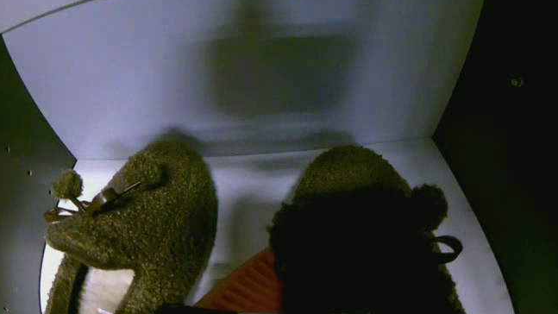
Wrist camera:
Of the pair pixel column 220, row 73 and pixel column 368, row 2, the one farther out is pixel column 220, row 73.
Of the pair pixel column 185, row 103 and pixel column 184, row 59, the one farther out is pixel column 185, row 103.
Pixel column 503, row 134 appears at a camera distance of 13 centimetres.
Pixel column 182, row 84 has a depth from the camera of 17 centimetres.
